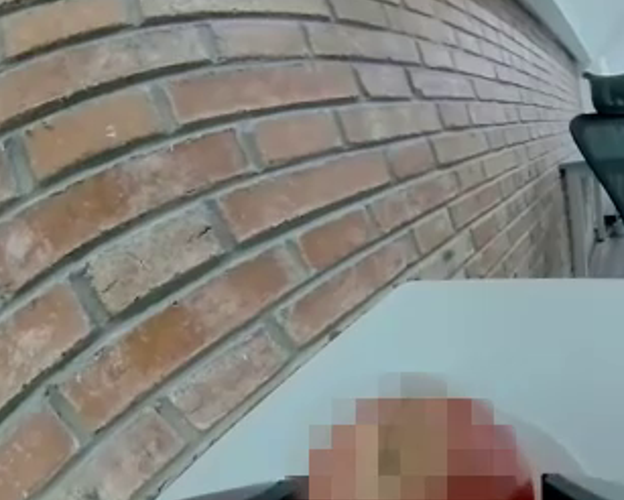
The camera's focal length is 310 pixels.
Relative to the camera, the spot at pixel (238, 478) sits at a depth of 194 millimetres.
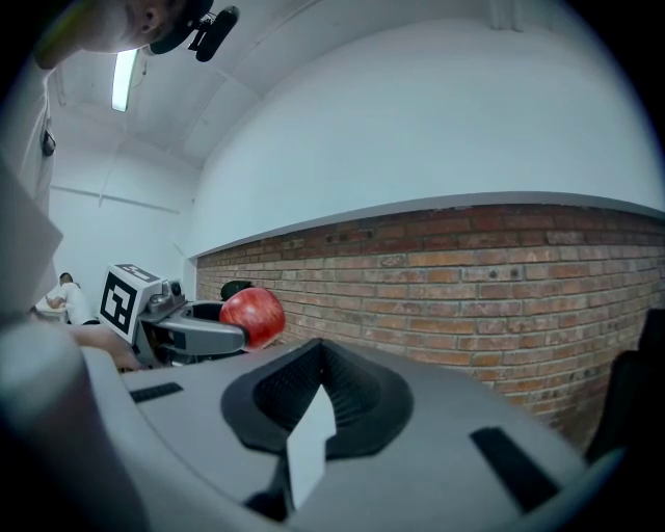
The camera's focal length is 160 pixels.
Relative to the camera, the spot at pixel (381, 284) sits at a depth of 584 millimetres.
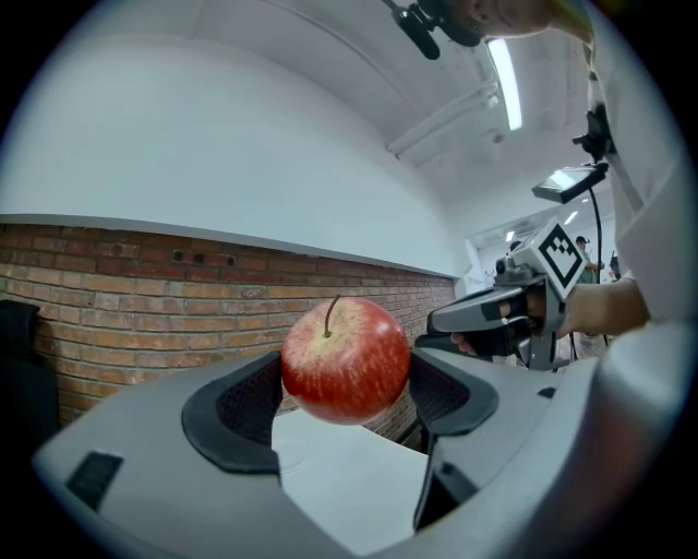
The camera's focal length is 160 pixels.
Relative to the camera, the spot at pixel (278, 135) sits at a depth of 607 millimetres.
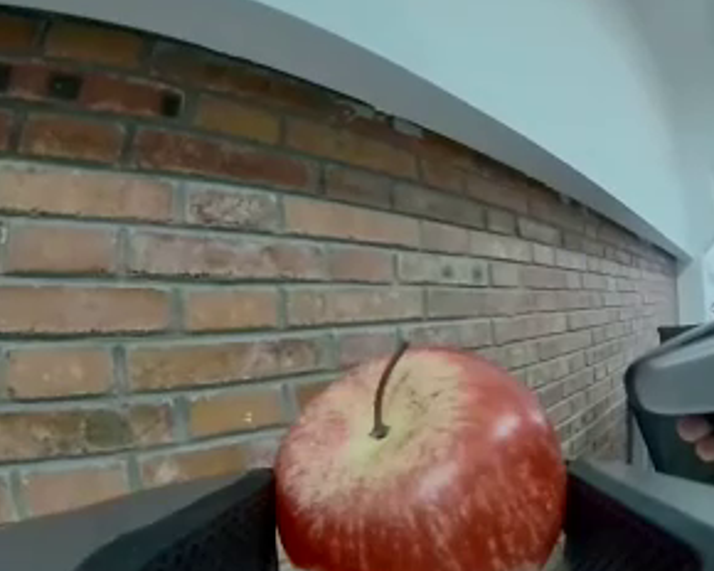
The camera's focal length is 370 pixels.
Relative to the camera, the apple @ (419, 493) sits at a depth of 62 millimetres.
